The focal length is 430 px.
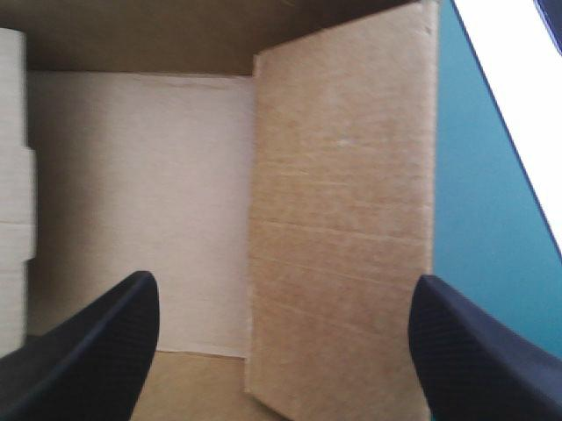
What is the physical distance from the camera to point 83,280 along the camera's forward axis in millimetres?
288

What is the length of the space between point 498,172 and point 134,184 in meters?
0.225

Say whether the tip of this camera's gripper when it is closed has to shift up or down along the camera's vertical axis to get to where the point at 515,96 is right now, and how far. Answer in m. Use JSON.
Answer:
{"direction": "up", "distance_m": 0.087}

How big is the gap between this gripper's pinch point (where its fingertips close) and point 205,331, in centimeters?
17.2

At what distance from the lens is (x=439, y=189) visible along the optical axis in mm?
258

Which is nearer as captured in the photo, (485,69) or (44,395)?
(44,395)

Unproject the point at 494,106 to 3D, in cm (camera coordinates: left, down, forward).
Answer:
(-12.6, -4.9, 25.7)

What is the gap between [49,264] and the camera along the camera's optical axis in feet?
0.953

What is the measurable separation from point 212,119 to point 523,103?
0.186 meters

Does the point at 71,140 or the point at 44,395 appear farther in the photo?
the point at 71,140

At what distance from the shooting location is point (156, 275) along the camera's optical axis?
0.921 feet

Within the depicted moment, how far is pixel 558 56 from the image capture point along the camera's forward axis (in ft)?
0.831

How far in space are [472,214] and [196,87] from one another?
0.187 meters

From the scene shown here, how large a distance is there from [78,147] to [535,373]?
285 millimetres

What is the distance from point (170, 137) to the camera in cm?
28.2

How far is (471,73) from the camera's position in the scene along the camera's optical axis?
258mm

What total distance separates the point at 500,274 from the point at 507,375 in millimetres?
201

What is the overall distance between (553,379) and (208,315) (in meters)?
0.229

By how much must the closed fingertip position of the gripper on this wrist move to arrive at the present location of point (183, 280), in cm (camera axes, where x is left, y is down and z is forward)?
(6.4, 2.6, 15.7)

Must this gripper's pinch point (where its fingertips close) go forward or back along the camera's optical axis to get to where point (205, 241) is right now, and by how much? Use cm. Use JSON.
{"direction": "forward", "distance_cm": 15.6}

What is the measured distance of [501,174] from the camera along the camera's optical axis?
0.255 meters

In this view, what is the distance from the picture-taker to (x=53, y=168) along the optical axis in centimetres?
29.2

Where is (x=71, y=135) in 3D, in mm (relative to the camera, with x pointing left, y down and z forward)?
(138, -36, 290)

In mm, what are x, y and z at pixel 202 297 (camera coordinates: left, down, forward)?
(49, 69, 278)
